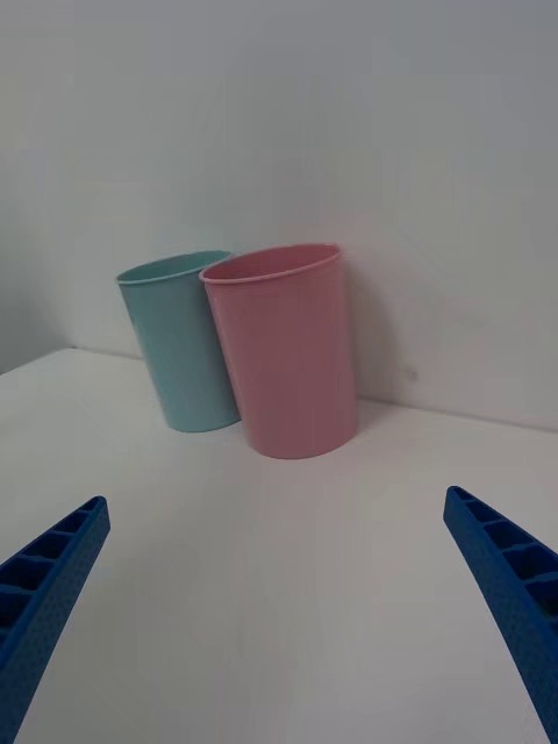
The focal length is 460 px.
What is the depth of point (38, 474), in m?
0.600
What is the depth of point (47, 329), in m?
1.119
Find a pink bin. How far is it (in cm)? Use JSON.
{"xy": [284, 334], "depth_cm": 47.2}
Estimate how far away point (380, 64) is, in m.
0.446
